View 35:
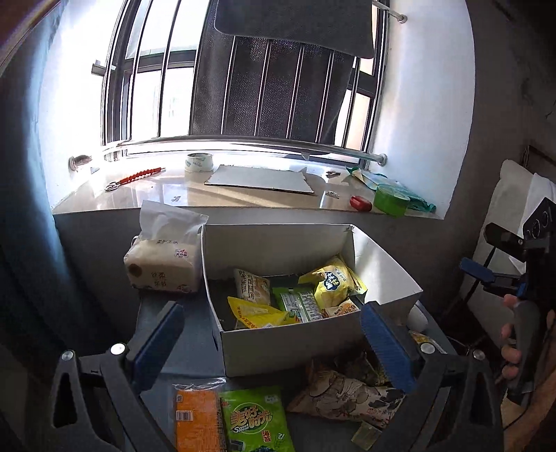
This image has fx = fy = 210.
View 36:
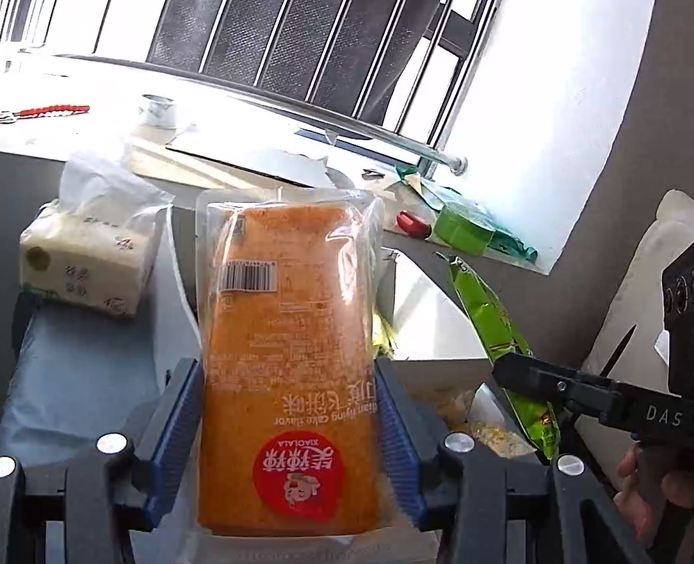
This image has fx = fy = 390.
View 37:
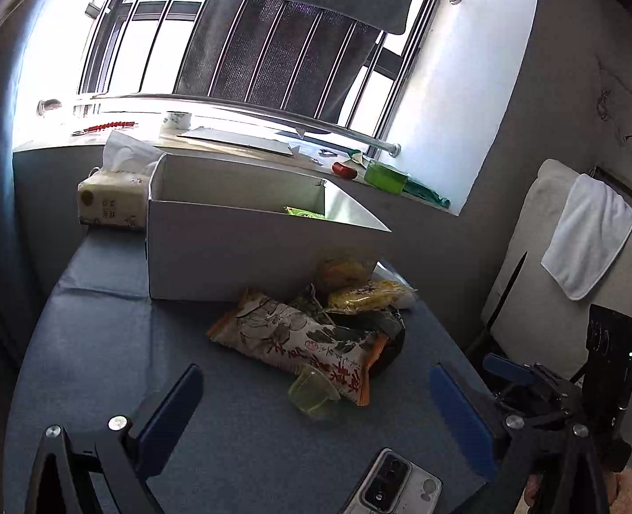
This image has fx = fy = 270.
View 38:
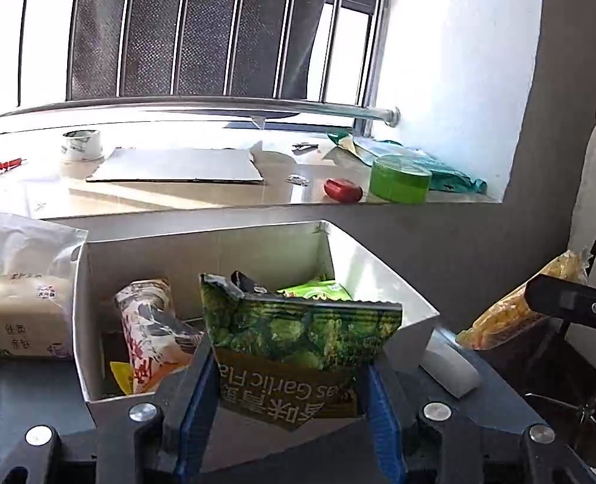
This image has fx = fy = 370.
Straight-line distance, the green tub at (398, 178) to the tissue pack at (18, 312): 53.6 cm.
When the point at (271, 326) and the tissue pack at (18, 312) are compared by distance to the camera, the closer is the point at (271, 326).
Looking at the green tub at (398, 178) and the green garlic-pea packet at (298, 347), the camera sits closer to the green garlic-pea packet.
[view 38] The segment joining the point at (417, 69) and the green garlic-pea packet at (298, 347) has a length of 98.2 cm.
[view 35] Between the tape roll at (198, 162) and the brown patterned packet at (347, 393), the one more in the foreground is the brown patterned packet.
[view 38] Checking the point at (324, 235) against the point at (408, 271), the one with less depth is the point at (324, 235).
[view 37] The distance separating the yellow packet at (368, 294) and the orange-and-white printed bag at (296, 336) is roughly 8.4 cm.
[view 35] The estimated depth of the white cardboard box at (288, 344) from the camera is 21.3 cm.
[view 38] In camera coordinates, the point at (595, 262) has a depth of 58.9 cm.
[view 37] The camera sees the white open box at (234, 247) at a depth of 27.3 cm.
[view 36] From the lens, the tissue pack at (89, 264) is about 31.0 cm away.
